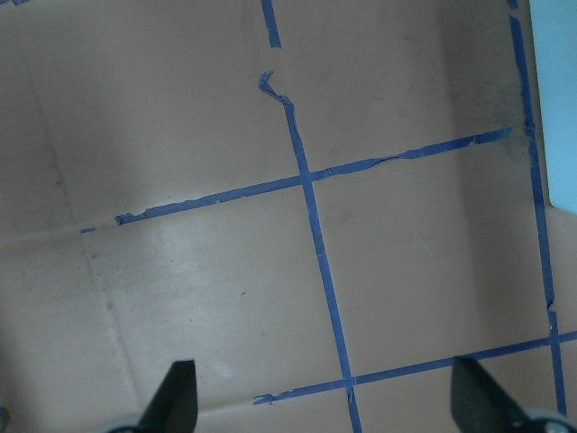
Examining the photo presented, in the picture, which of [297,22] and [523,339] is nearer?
[297,22]

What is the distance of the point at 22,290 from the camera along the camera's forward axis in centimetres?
46.5

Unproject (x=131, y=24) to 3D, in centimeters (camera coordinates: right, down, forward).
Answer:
(-16.3, -18.9, 41.6)

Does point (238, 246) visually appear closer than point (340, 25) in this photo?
No

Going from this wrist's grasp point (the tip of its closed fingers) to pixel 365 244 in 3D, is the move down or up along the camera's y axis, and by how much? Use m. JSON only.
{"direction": "up", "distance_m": 0.026}

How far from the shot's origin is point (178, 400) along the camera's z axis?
12.2 cm

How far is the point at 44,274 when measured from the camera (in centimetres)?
46.2

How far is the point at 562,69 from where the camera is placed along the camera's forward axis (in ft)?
1.241

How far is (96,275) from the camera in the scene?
462mm

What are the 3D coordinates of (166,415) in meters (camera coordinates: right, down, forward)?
(-0.034, 0.054, 0.111)

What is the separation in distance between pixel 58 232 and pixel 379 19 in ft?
1.330

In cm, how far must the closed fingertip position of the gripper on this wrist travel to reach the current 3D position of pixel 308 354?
33.5

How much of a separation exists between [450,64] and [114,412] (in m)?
0.541

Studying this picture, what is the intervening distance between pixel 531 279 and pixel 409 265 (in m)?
0.138

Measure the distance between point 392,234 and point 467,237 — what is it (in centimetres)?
8.2

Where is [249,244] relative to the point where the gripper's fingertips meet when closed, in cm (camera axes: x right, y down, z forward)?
(-6.0, -2.6, 29.6)

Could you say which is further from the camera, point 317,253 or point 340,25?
point 317,253

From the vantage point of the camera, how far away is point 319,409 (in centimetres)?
49.1

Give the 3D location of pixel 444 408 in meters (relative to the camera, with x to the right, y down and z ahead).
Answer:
(0.178, 0.230, 0.491)

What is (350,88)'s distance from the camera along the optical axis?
1.401ft

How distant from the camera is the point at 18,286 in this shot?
1.524 feet

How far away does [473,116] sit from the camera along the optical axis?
0.432 m

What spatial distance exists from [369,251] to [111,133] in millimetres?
301

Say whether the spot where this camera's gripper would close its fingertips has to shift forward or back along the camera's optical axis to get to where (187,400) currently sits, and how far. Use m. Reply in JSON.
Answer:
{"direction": "back", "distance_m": 0.027}

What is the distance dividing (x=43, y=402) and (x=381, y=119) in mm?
507
